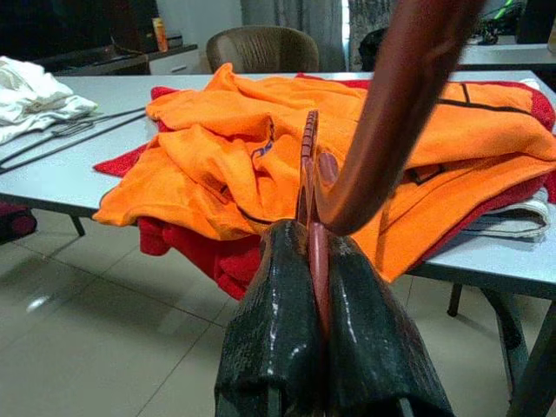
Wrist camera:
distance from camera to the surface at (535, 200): 11.3 inches
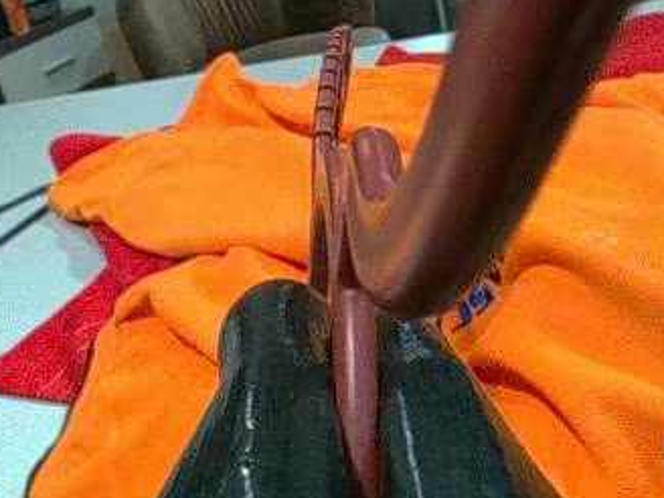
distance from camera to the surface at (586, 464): 9.2 inches
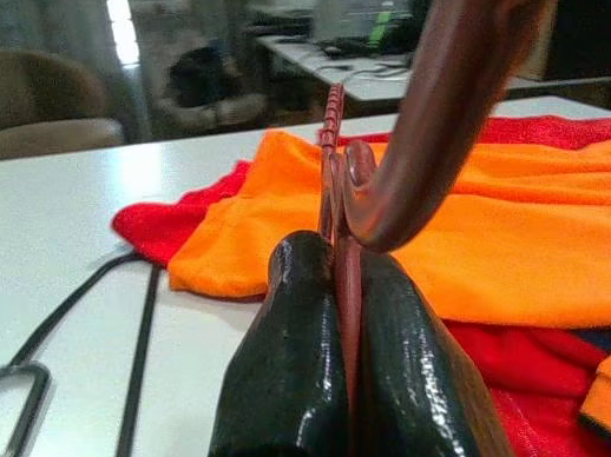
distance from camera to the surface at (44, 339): 11.2 inches
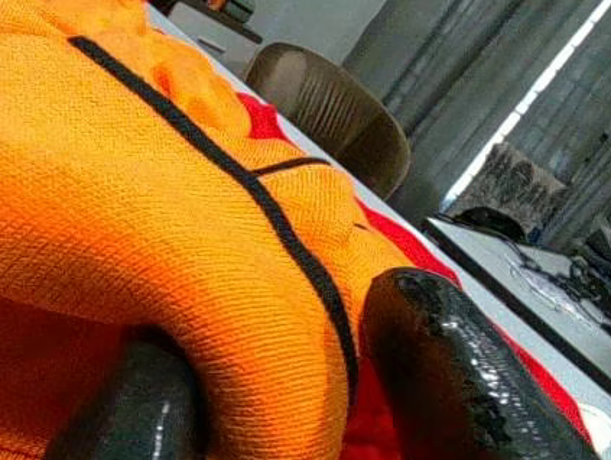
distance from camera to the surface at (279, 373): 3.0 inches
